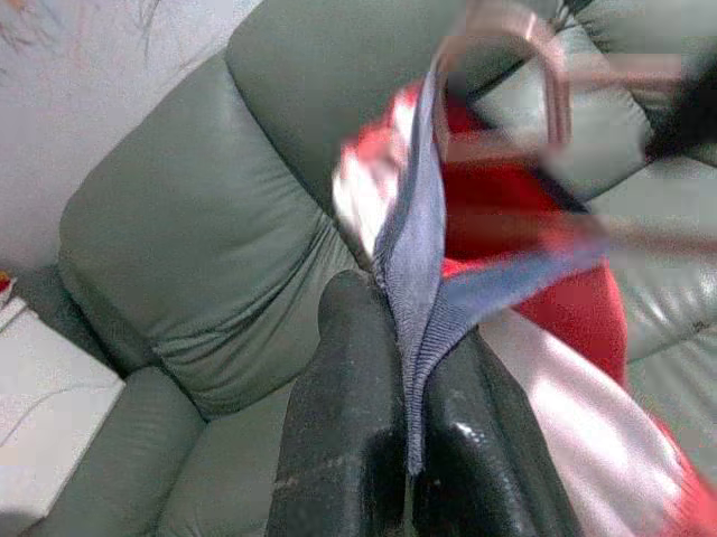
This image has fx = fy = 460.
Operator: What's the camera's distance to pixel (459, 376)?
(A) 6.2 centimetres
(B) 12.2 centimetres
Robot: (A)
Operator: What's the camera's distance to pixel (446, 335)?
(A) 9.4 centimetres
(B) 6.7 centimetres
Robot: (B)
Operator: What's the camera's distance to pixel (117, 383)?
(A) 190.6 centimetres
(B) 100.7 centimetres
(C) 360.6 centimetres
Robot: (B)
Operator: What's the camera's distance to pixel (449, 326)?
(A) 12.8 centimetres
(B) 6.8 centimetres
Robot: (B)
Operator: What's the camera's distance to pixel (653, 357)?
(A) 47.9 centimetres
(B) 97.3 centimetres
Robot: (A)
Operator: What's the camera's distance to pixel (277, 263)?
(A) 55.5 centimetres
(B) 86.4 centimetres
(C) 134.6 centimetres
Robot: (B)
